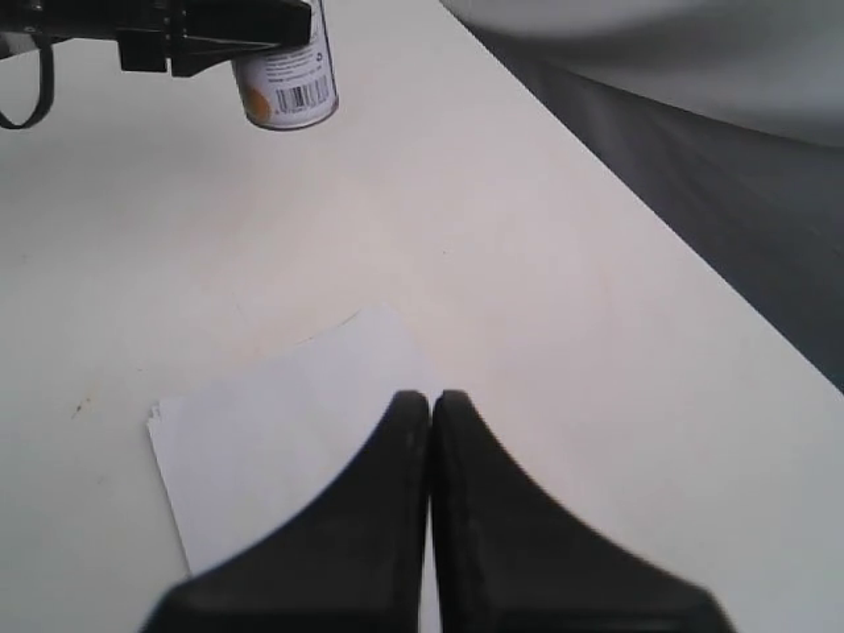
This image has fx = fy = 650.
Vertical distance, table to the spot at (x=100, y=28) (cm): 25
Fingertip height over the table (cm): 37
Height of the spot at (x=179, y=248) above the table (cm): 0
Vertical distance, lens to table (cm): 49
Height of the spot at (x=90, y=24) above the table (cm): 25
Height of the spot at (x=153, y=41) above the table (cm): 23
